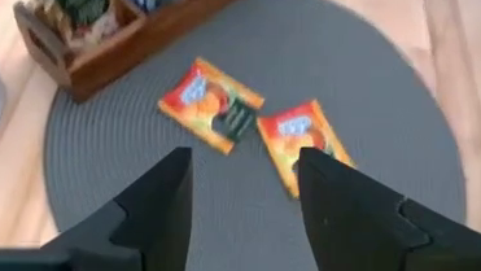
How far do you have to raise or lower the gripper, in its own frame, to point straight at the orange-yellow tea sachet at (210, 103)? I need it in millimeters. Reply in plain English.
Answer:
Move the gripper 80 millimeters down.
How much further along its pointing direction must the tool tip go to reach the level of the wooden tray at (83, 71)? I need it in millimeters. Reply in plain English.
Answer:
Close to 228 millimeters.
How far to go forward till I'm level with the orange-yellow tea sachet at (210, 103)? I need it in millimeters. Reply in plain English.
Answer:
The orange-yellow tea sachet at (210, 103): 257 millimeters.
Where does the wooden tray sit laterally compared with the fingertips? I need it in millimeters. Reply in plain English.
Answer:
I'd say 113 millimeters left.
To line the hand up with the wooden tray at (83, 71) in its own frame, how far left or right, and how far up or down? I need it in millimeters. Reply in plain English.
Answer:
Move the gripper 113 millimeters left and 42 millimeters down.
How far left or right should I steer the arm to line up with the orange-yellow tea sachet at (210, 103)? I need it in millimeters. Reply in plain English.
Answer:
10 millimeters left or so.
